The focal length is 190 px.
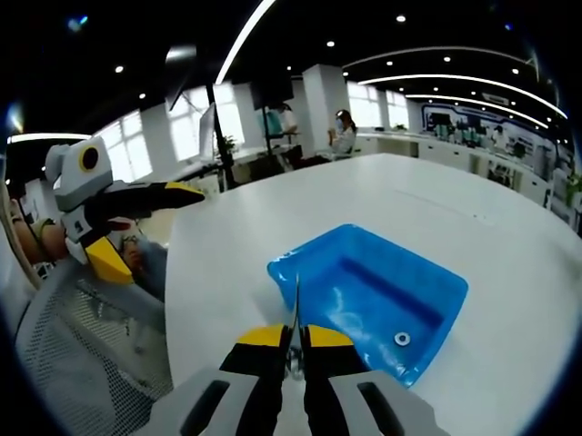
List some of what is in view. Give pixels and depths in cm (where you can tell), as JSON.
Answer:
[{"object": "blue container", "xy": [364, 273], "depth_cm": 22.4}, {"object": "tweezers", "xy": [297, 310]}]

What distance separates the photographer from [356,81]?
12.807 feet

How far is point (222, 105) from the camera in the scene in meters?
3.306

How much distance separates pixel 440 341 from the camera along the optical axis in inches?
3.44

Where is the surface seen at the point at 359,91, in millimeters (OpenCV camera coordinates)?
(1856, -3997, 4077)

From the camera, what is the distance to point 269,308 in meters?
0.208

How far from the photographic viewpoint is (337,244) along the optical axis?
238 mm

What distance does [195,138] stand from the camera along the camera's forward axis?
3.316 metres

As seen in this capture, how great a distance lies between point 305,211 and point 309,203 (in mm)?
41

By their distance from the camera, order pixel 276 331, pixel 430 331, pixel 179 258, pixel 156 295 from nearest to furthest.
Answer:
pixel 276 331 < pixel 430 331 < pixel 179 258 < pixel 156 295

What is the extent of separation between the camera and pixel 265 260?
0.289 m

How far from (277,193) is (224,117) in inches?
158.12

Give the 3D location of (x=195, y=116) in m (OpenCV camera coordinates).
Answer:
(-2.082, -2.470, 3.125)

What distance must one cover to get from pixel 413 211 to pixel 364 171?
36.1 centimetres

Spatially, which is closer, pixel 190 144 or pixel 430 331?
pixel 430 331

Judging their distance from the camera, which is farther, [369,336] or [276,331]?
[369,336]

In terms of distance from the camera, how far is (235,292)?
0.777 ft

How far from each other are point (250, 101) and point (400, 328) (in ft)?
15.514
